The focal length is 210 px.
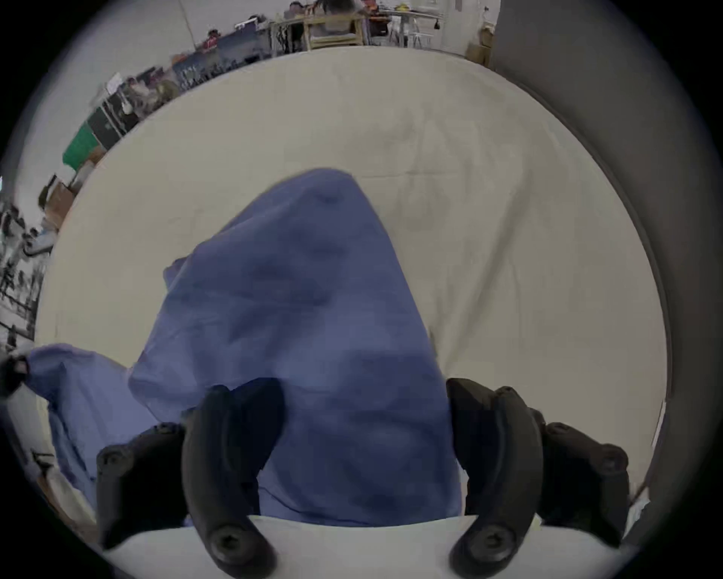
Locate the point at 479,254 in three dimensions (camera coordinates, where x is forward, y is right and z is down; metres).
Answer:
(0.118, 0.073, -0.022)

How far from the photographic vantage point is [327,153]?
15.0cm

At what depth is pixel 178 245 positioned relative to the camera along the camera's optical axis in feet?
0.407

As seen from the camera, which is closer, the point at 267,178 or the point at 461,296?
the point at 461,296

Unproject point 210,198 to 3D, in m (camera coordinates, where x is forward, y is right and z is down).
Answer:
(0.139, -0.125, -0.076)

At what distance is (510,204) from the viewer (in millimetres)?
133

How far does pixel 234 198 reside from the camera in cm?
13.6

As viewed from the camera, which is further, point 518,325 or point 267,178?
point 267,178

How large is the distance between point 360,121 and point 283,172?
0.324 feet

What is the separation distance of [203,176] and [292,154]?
3.68 inches

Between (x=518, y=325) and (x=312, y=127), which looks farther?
(x=312, y=127)

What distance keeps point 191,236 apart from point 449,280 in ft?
0.600

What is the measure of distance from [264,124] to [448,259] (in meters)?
0.236

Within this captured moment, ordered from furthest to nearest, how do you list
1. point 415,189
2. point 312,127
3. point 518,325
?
point 312,127
point 415,189
point 518,325

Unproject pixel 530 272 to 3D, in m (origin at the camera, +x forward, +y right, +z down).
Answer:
(0.115, 0.114, -0.012)

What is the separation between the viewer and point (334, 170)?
14.1 centimetres

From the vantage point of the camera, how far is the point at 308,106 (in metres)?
0.186

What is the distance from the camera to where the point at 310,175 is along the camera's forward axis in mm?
139

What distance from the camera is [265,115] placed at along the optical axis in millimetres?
184

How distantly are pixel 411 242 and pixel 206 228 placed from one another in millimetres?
145

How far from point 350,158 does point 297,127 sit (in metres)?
0.083

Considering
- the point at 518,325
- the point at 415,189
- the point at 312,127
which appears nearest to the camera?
the point at 518,325

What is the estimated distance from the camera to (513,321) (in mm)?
106
